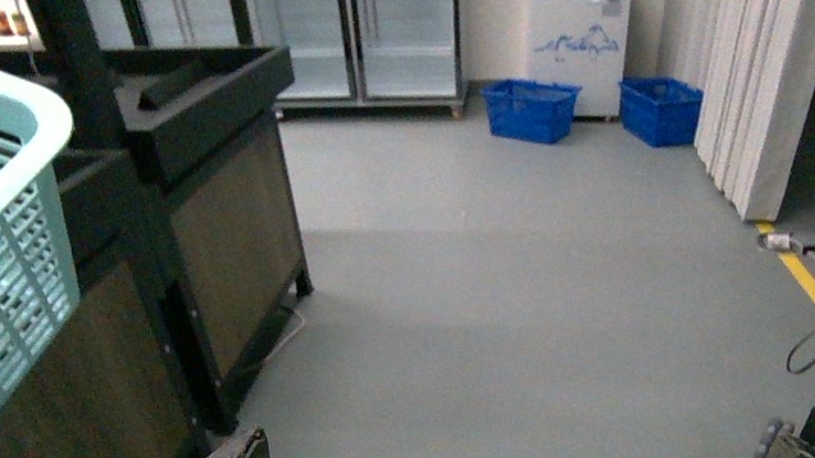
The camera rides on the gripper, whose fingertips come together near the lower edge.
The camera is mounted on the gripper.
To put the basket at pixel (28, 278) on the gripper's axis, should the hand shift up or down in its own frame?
Move down.
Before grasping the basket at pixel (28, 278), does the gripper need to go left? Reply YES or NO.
YES
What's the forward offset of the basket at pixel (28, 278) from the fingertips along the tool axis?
Something like 24.6 centimetres.
